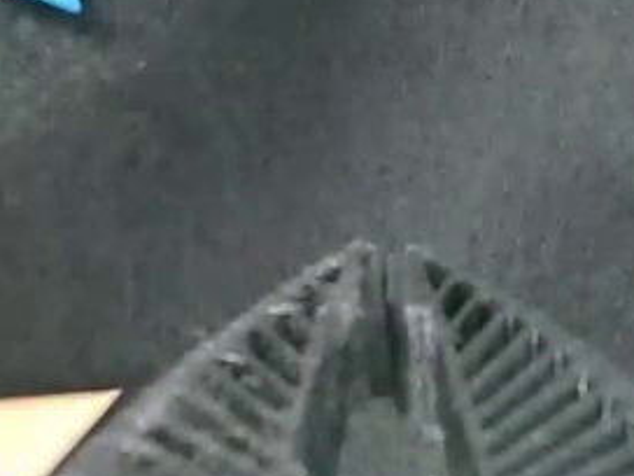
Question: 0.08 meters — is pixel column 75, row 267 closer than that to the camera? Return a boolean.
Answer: False

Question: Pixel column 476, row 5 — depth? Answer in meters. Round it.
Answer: About 0.16 meters

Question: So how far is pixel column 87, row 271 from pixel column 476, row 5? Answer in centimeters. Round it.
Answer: About 7 centimeters

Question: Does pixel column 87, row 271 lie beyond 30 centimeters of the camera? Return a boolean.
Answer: False

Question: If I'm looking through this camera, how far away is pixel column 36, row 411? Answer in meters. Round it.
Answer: About 0.16 meters

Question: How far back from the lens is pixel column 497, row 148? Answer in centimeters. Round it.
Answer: About 16 centimeters

